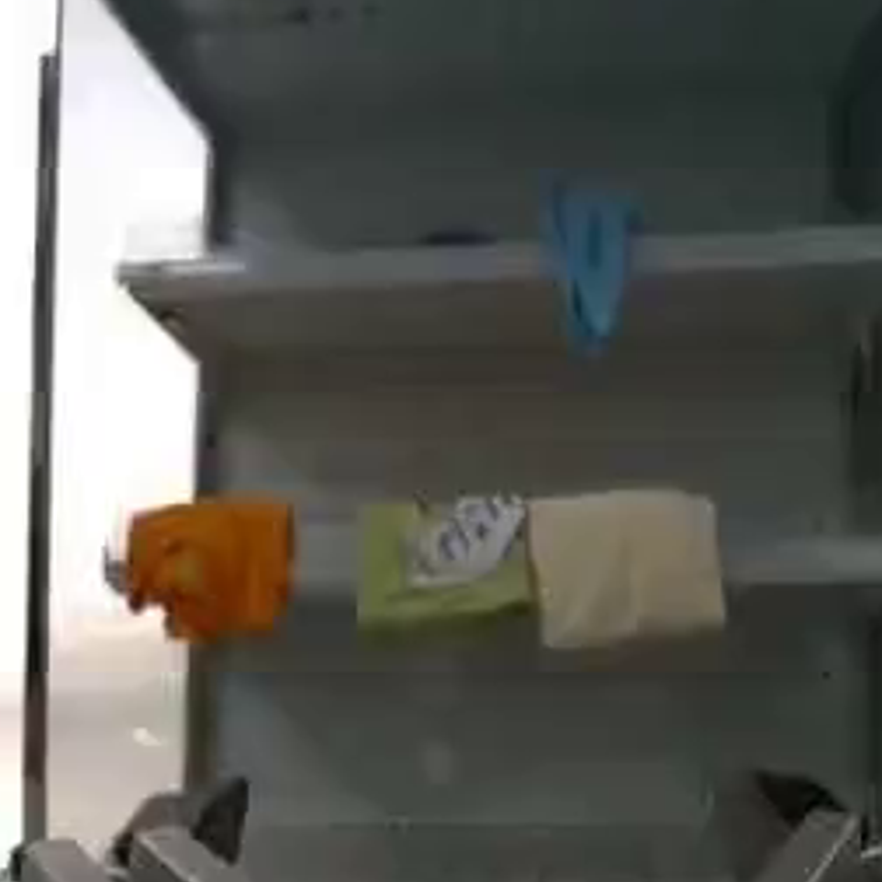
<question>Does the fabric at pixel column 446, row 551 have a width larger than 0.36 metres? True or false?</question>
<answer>false</answer>
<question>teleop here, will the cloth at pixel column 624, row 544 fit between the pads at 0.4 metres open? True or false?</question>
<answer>true</answer>
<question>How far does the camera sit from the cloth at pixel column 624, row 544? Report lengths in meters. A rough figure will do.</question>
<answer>In camera coordinates, the cloth at pixel column 624, row 544 has a depth of 1.2 metres.</answer>
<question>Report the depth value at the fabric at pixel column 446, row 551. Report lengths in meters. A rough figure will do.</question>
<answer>The distance from the camera to the fabric at pixel column 446, row 551 is 1.2 metres.</answer>
